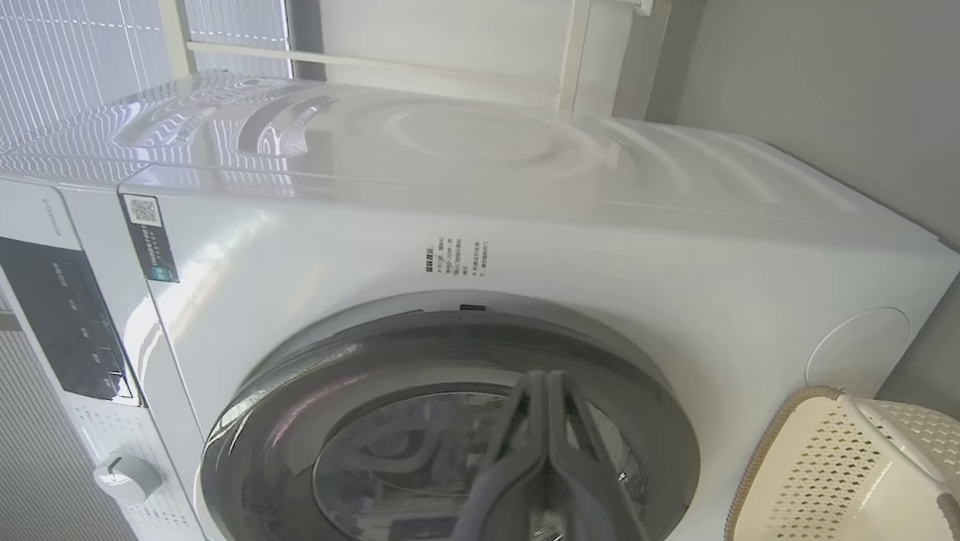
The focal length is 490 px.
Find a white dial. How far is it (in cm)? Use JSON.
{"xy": [126, 477], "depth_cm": 46.3}
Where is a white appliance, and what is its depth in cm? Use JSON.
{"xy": [299, 256], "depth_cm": 36.1}
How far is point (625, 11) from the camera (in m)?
1.14
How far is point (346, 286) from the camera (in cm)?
38.1
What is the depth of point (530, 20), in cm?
113.0
